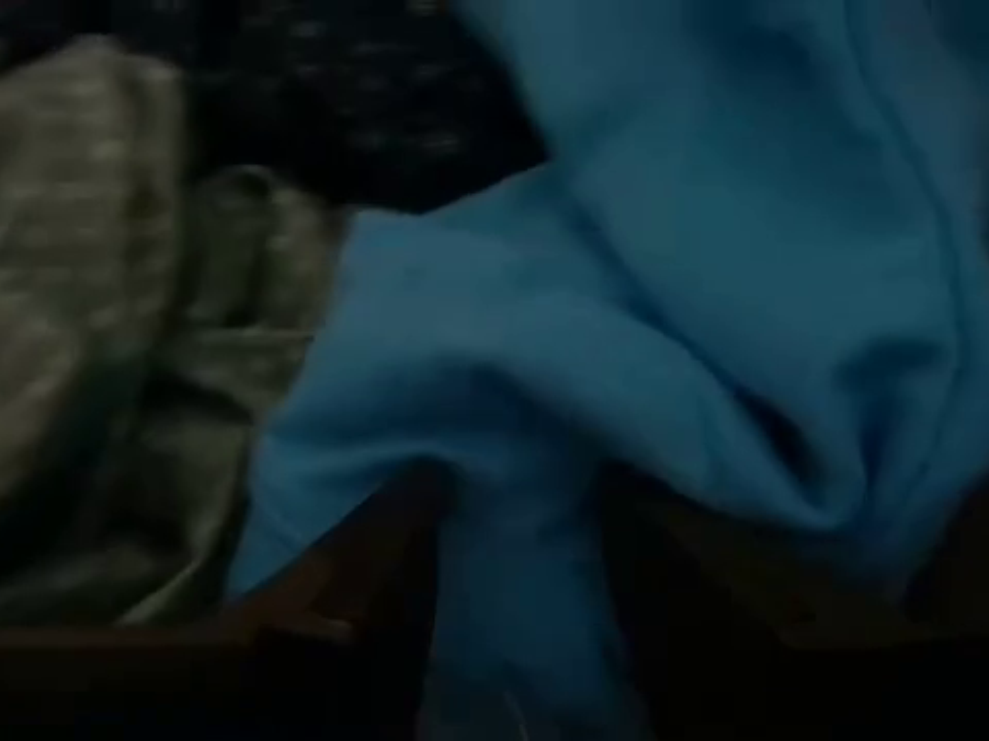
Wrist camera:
Sliding the cloth @ (512, 517) over to the blue garment @ (697, 270) would move it in the image in this vertical direction: up.
As seen in the photo, from the blue garment @ (697, 270) the gripper is off to the left.
In this photo, the way the cloth @ (512, 517) must go, left or right, to reach the blue garment @ (697, 270) is right.
